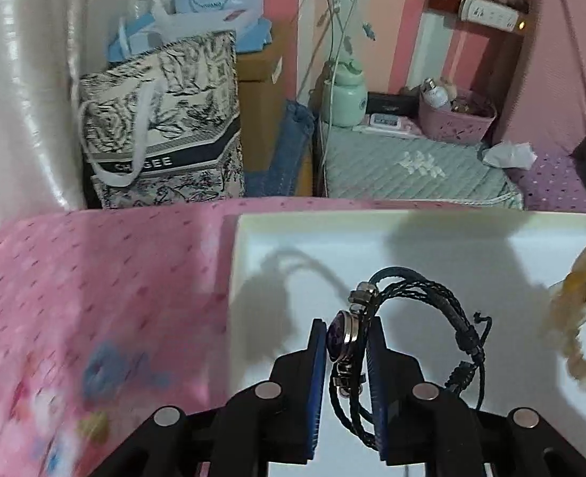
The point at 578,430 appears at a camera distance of 12.9 cm.
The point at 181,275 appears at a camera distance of 20.4 cm.
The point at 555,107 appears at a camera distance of 57.0 cm.
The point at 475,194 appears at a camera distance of 63.8 cm.
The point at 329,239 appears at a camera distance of 21.2 cm.
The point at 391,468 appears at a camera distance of 14.0 cm.
